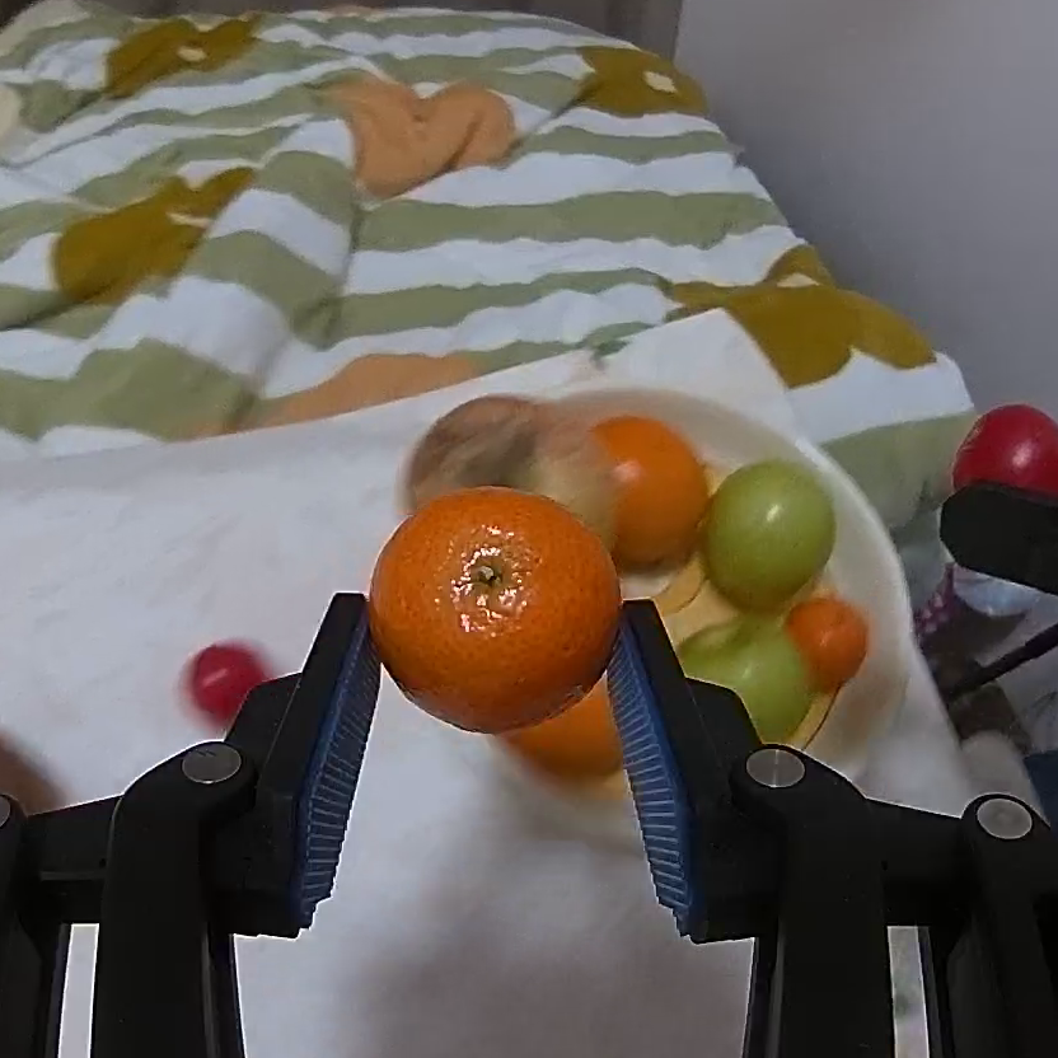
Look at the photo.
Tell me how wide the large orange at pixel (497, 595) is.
About 0.034 m

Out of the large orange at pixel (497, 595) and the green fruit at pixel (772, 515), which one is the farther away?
The green fruit

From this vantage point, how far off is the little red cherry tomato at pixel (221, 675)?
About 0.243 m

